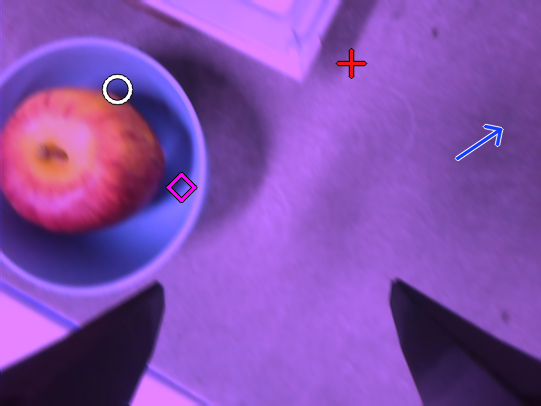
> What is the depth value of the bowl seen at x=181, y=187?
Approx. 22.9 cm.
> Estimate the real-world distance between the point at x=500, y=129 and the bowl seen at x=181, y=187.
Approx. 18.7 cm.
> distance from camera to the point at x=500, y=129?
Approx. 21.7 cm.
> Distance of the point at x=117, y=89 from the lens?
Approx. 21.7 cm.
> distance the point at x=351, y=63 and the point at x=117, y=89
Approx. 13.6 cm.
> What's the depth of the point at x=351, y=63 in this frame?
Approx. 22.5 cm.
